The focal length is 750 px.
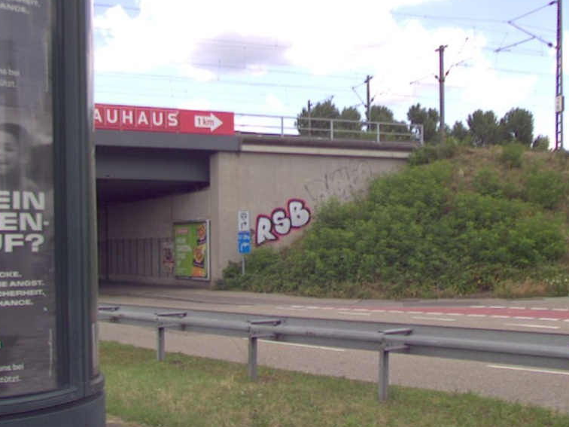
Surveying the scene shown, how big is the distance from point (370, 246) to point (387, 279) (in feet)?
5.77

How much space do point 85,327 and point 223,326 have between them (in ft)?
14.3

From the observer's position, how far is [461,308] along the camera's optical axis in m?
25.3

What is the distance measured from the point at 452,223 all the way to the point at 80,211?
26979 millimetres

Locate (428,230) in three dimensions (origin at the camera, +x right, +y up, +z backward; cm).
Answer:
(585, -68, -3038)

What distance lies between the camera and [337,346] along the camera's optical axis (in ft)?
27.7

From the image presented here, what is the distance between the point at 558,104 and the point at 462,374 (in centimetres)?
3324

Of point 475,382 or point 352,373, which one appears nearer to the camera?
point 475,382

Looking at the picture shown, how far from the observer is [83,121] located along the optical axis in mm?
4920

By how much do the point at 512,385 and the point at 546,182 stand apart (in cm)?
2561

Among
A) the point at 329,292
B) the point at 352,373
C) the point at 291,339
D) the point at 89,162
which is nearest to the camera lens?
the point at 89,162

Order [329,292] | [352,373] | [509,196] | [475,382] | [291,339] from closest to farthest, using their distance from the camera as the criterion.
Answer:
[291,339] → [475,382] → [352,373] → [329,292] → [509,196]

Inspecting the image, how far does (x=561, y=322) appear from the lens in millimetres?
19666

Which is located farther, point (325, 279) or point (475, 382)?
point (325, 279)

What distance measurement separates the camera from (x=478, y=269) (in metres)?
28.2

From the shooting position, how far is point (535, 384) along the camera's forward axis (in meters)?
9.73

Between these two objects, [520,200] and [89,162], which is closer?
[89,162]

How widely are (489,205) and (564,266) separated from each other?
3.81 meters

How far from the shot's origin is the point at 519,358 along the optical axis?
6.84 metres

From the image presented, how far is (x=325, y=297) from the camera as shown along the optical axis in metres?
28.7

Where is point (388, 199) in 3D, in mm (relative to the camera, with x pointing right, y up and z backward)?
(4602, 597, -32958)

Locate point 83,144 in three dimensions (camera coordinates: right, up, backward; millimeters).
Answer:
(-1301, 430, -4900)

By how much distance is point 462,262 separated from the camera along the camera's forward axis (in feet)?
93.6
